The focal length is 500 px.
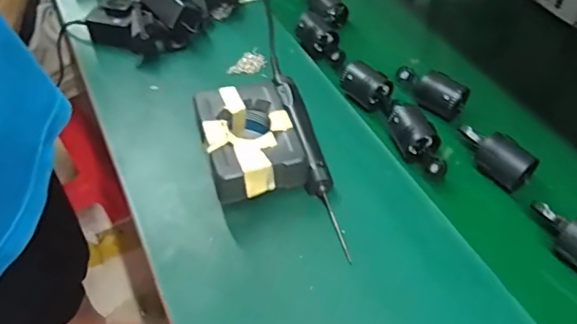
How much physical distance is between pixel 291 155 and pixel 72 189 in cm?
105.4

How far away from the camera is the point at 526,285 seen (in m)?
0.61

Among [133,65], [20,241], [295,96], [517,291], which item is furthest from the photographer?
[133,65]

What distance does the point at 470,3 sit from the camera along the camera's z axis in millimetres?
1254

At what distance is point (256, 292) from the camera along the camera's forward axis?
56.9 cm

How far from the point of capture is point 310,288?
0.56m

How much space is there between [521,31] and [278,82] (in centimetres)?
75.0

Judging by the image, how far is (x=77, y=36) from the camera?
897mm

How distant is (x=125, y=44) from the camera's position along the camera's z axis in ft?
2.81

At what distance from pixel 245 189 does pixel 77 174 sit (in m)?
1.02

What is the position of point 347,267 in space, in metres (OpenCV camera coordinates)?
(0.068, 0.122, 0.572)

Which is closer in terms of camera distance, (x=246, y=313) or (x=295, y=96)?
(x=246, y=313)

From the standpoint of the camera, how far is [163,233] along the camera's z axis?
60.5cm

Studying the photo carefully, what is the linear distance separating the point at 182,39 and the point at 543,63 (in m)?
0.82

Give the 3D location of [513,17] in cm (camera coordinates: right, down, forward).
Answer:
(55.4, -35.7, 117.6)

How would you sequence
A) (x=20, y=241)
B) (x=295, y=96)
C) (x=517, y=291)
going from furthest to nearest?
1. (x=295, y=96)
2. (x=517, y=291)
3. (x=20, y=241)

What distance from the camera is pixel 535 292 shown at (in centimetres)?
60.1

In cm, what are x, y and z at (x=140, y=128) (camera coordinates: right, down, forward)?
(-21.4, -4.9, 73.6)

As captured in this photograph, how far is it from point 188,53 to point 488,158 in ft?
1.69

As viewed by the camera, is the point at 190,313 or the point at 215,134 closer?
the point at 190,313

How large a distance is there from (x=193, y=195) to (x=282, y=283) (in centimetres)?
16.5

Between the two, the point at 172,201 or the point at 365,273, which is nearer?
the point at 365,273

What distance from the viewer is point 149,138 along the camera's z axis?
722 millimetres
